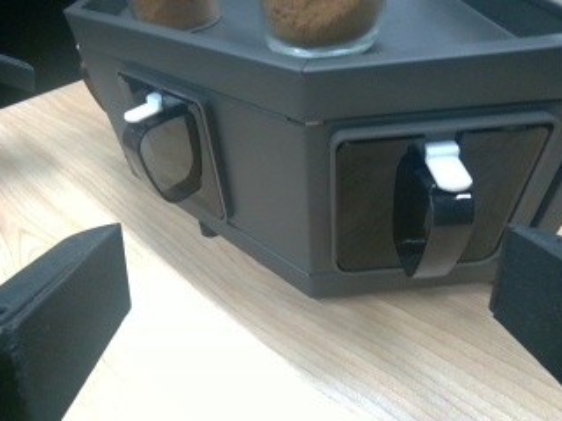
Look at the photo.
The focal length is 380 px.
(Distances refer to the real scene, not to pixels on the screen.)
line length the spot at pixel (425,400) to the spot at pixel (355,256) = 7.0 cm
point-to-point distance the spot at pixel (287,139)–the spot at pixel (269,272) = 10.7 cm
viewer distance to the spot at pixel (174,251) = 25.1 cm
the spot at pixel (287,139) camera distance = 14.9 cm
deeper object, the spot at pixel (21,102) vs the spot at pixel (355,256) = the spot at pixel (21,102)
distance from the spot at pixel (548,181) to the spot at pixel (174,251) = 20.7 cm
